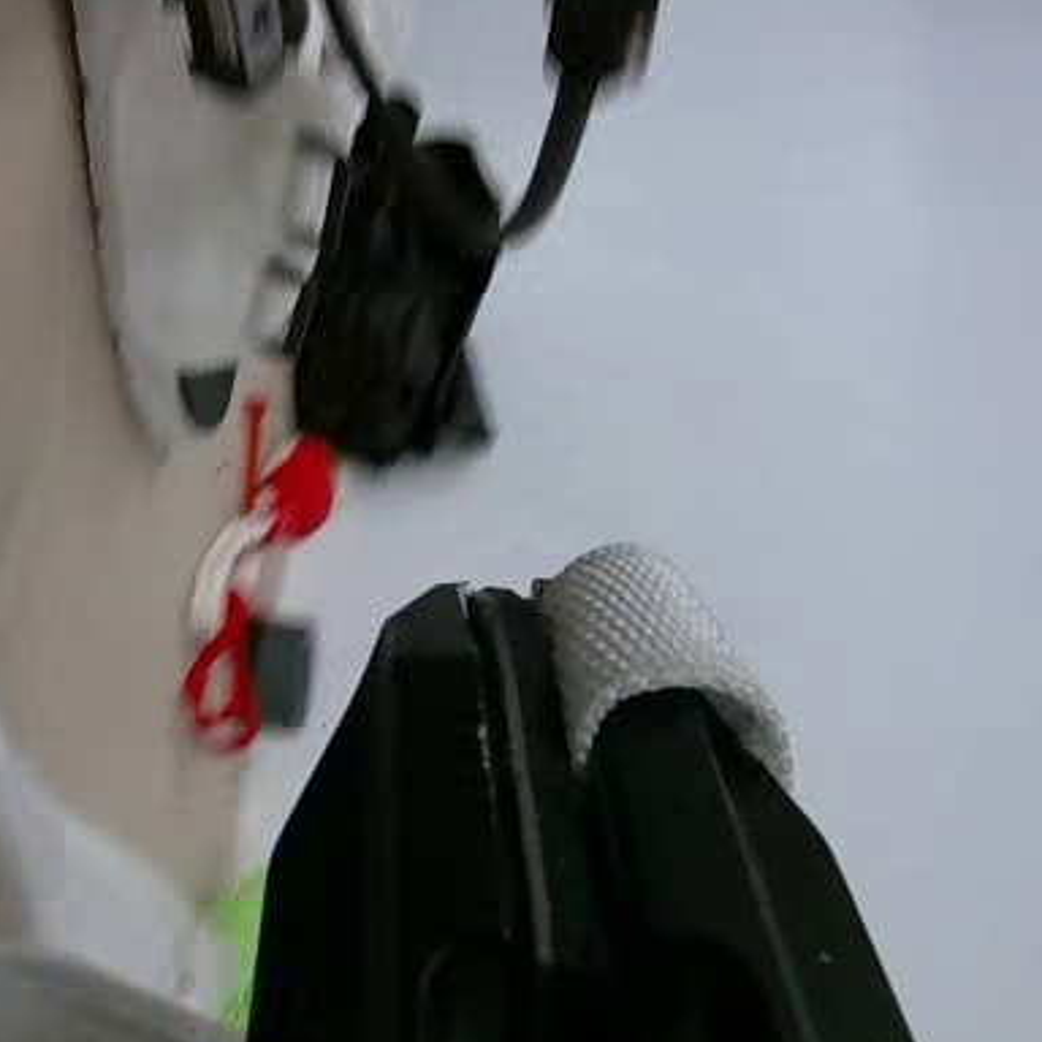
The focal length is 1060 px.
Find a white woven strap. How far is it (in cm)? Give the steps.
Location: (647, 636)
Edge pixels: (562, 701), (742, 660)
Apparent size = sqrt((742 - 562)**2 + (701 - 660)**2) = 185 px
Physical size ~ 1.2 cm
Depth = focal length * physical size / apparent size = 1060 * 1.2 / 185 = 6.9 cm
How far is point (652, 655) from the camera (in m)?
0.069
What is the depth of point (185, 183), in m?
0.291
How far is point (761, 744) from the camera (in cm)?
6.8
